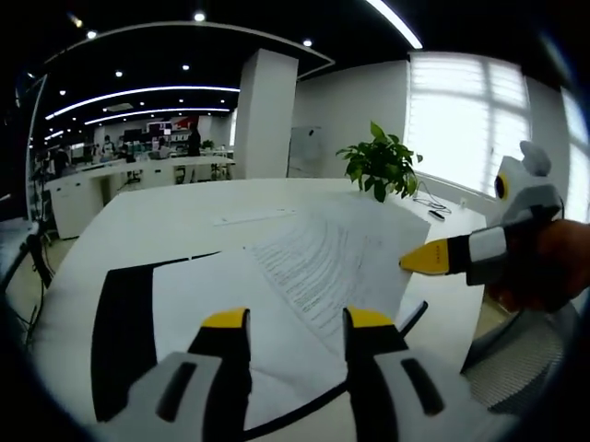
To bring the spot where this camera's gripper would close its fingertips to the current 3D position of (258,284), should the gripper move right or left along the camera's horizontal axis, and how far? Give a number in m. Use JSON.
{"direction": "left", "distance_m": 0.062}

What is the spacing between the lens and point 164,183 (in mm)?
1812

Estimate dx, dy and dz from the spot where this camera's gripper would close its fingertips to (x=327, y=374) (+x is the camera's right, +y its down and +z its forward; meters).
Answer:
(0.028, 0.098, 0.034)

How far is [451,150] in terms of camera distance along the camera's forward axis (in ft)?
5.373

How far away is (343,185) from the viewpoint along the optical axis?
4.042 feet

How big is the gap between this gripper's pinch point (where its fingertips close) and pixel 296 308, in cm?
13.7

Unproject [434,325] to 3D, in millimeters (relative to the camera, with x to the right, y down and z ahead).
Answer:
(211, 161, 209)

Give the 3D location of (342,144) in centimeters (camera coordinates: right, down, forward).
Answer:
(73.6, -124.2, 292.5)

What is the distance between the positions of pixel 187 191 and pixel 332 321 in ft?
2.643

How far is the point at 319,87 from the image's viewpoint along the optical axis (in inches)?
124.32

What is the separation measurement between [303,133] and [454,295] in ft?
11.742

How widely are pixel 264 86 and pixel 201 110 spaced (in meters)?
4.617

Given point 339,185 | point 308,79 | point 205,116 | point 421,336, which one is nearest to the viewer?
point 421,336

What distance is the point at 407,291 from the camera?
0.275 metres

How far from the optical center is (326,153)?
10.555 ft

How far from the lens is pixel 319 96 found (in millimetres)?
3186

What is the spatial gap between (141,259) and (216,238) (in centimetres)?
18.2

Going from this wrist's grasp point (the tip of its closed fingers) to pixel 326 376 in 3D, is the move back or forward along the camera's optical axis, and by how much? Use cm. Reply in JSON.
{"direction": "forward", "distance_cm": 3.2}

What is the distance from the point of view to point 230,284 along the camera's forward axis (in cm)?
27.4

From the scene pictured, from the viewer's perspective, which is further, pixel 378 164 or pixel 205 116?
pixel 205 116

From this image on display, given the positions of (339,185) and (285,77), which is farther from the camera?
(285,77)

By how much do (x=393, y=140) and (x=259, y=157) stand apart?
7.523ft

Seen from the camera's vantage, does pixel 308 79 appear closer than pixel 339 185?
No

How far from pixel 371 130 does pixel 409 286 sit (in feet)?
2.697

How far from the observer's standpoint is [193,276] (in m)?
0.276

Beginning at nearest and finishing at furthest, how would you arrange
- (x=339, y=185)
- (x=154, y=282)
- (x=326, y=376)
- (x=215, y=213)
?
(x=326, y=376) < (x=154, y=282) < (x=215, y=213) < (x=339, y=185)

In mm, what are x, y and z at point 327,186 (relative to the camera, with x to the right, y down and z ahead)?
(180, -201, 1122)
